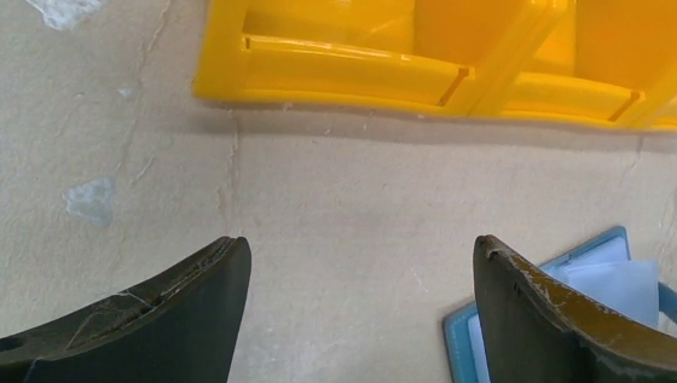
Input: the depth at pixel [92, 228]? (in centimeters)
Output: 19.7 cm
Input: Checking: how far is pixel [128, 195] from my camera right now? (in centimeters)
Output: 20.1 cm
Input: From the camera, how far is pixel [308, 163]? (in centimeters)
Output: 23.2 cm
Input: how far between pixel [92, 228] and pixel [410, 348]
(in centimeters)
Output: 15.5 cm
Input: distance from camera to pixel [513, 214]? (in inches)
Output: 11.4 in
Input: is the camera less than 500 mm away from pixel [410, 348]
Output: Yep
